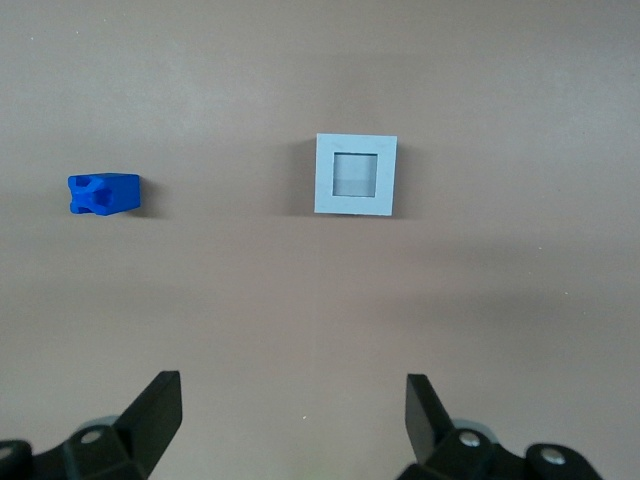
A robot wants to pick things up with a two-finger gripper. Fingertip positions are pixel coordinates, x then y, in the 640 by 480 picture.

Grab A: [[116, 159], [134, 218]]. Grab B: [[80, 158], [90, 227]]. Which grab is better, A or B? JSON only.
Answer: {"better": "B", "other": "slips"}

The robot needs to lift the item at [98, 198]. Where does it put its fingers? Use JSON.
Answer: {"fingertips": [[95, 167], [100, 218]]}

